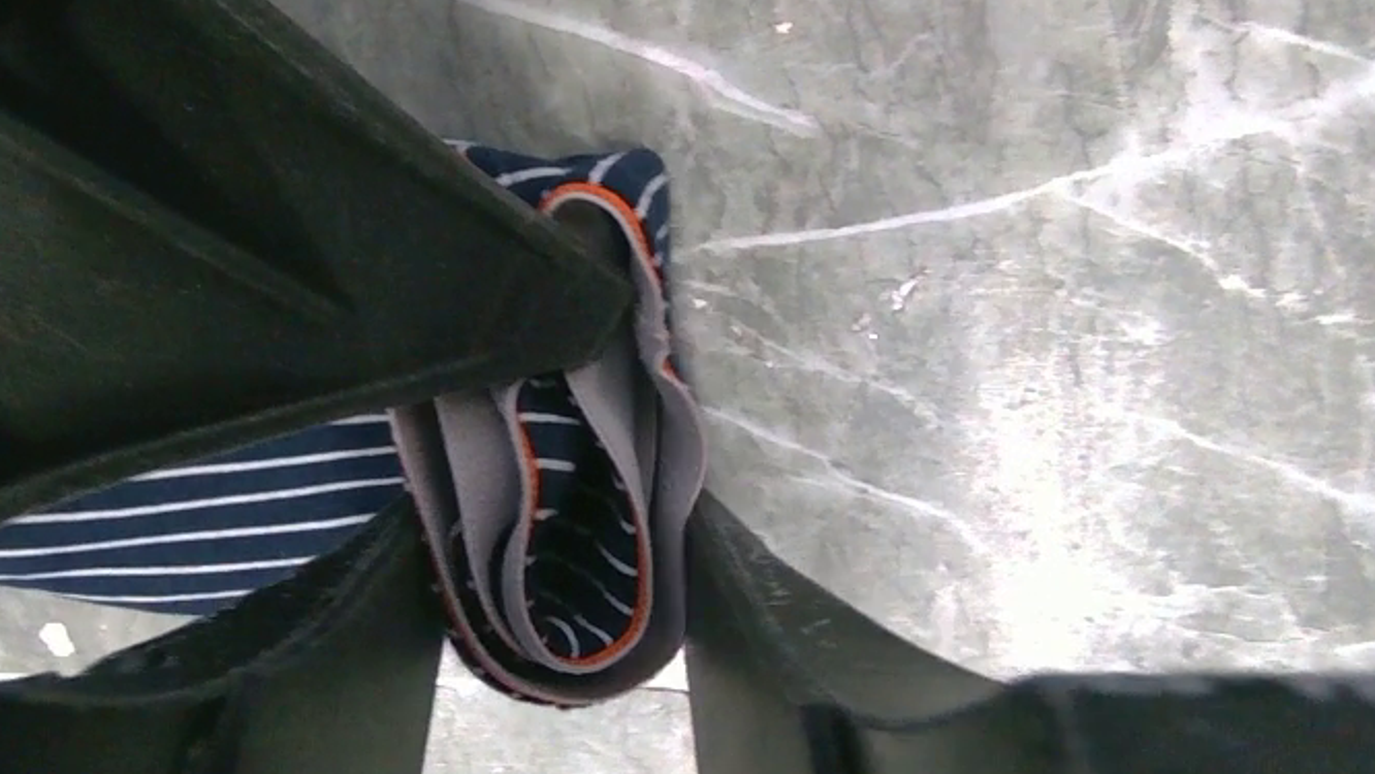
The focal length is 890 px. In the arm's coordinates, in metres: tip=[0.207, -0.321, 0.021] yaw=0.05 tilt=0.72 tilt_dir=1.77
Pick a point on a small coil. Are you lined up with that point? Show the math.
Small coil: at (564, 519)
Spot straight below the gripper: (566, 502)
Gap right in the picture ≈ 0.001 m
Gap up in the picture ≈ -0.001 m
Picture right, in the arm's axes = (cos(yaw), sin(yaw)) = (cos(0.05), sin(0.05)) = (0.999, 0.050)
Picture up, in the arm's axes = (-sin(yaw), cos(yaw)) = (-0.050, 0.999)
Move = gap right × picture right + gap up × picture up = 0.001 × (0.999, 0.050) + (-0.001) × (-0.050, 0.999) = (0.001, -0.001) m
Target = tip + move = (0.207, -0.321) + (0.001, -0.001) = (0.208, -0.322) m
Distance to move = √(0.001² + (-0.001)²) = 0.001 m
Lined up (within 0.02 m)? 0.001 < 0.02, so yes
